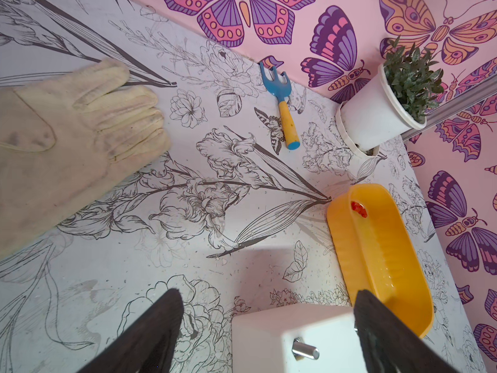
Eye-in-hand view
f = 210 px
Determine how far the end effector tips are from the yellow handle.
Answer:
Around 336 mm.
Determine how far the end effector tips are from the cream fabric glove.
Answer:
Around 269 mm.
